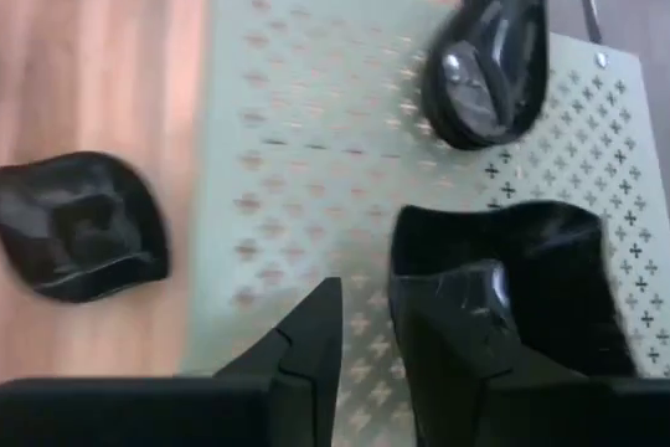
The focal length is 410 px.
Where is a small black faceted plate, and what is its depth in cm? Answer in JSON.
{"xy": [76, 216], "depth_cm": 23.6}
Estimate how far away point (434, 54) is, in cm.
16.2
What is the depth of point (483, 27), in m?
0.161
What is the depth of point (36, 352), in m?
0.236
